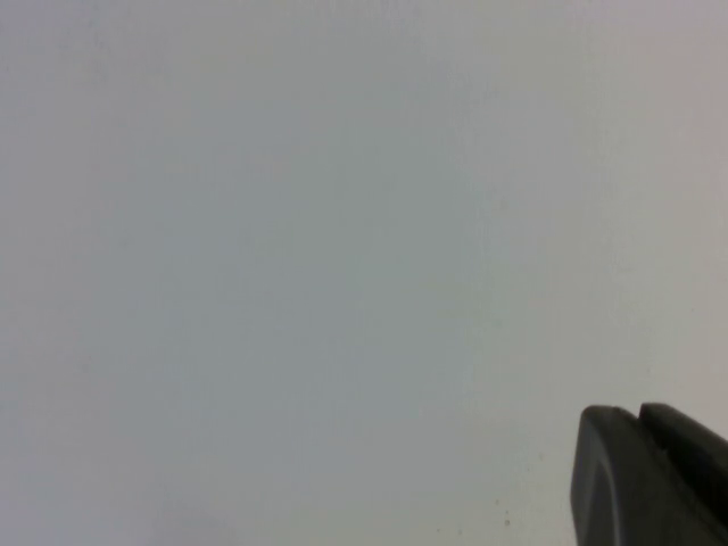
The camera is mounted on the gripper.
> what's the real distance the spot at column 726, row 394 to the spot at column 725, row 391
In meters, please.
0.002 m
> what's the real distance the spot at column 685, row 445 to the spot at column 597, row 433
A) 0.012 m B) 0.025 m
A
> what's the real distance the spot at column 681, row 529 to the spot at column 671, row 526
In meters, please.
0.001 m
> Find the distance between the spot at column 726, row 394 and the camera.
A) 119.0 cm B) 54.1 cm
B
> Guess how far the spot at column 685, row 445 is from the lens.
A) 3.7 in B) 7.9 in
A
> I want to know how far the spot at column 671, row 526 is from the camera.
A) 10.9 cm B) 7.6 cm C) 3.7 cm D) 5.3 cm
B
